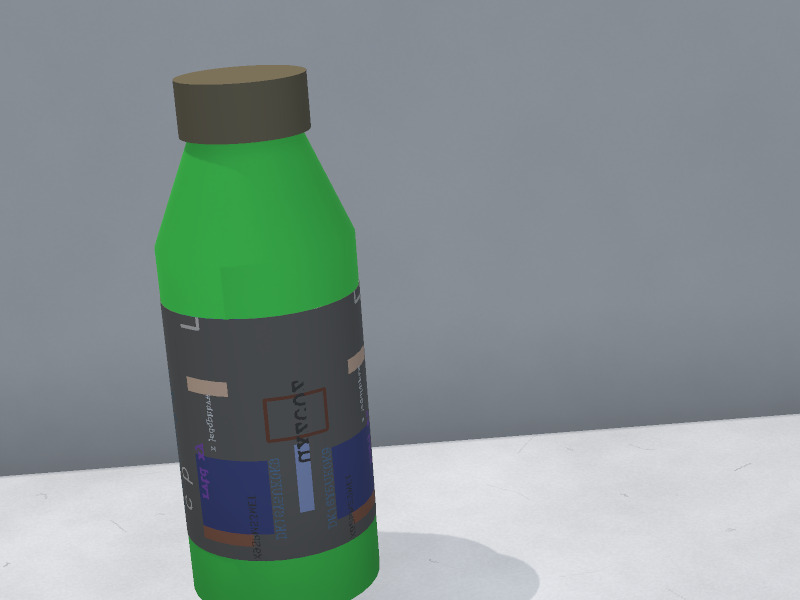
Prompt: how far behind the bottle at (265, 347), depth-wise, is point (348, 43)?
Response: 9.0cm.

Prompt: please estimate depth for point (784, 37)
Response: 40.1cm.

Prompt: Camera-to-point (239, 470) range?
Response: 31.4cm.

Prompt: Find the distance between point (38, 97) and the camera.
Response: 39.5cm.

